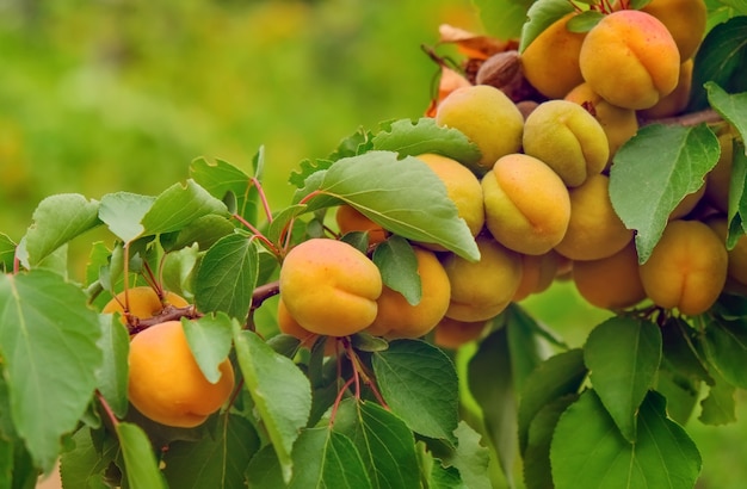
Find which of the apricot at [173, 378] and the point at [544, 55] lies farther from the camera.
The point at [544, 55]

Give me the range from the camera to the sunlit leaf at [275, 394].
Around 0.590 meters

The green leaf at [395, 199] is how far from the camera?
Around 0.623 meters

Depth of the point at [607, 400] from the viewer?
Around 0.684 meters

